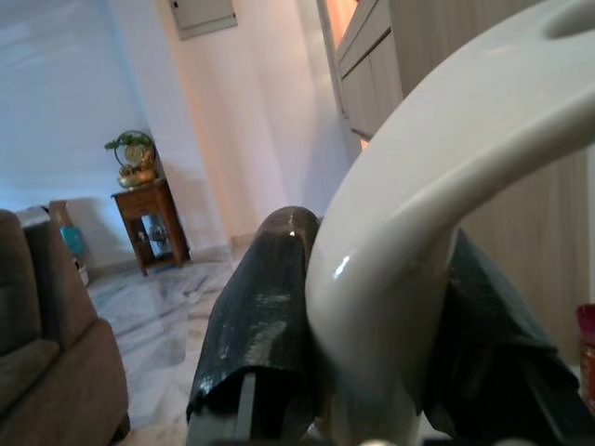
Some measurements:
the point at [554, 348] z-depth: 70 mm.
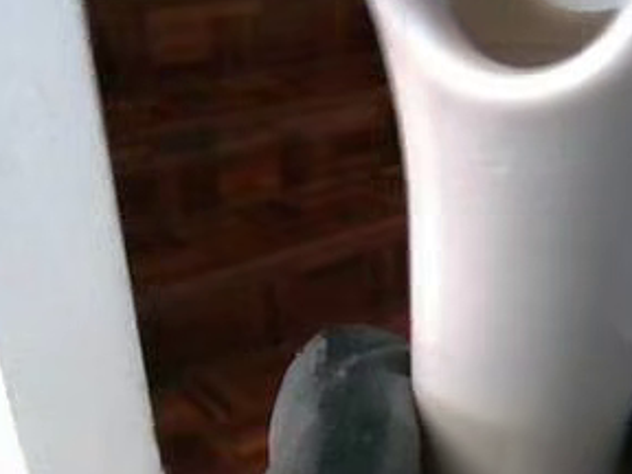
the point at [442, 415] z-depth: 76 mm.
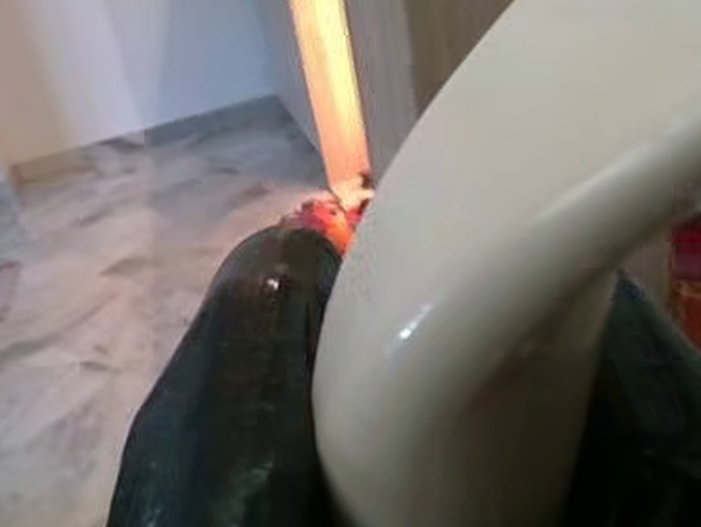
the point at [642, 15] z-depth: 70 mm.
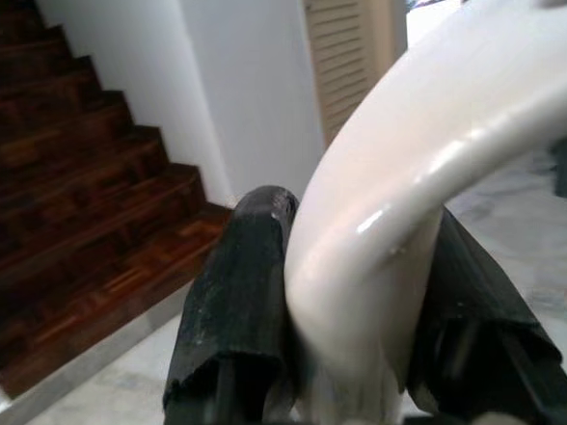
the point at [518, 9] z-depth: 69 mm.
